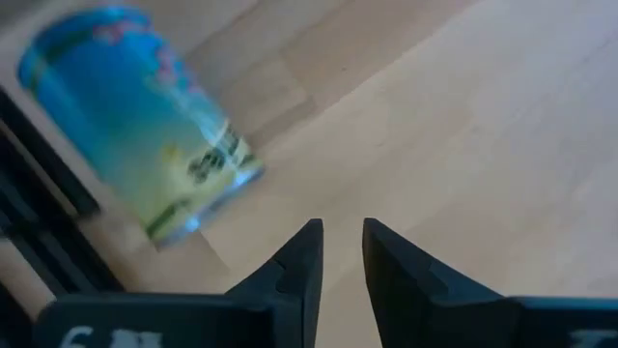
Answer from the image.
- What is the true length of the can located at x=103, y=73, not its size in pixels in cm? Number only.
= 10.0
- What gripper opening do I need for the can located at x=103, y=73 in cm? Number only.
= 5.9
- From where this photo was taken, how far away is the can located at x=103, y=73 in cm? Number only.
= 12.8
